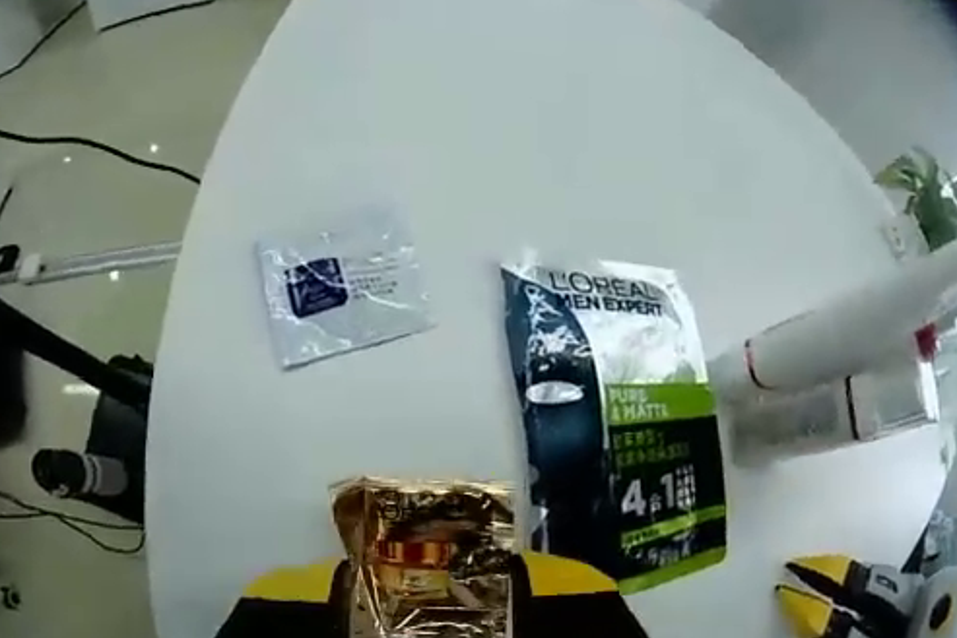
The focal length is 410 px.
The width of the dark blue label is 22 millimeters.
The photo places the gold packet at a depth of 105 millimeters.
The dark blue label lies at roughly 156 millimeters from the camera.
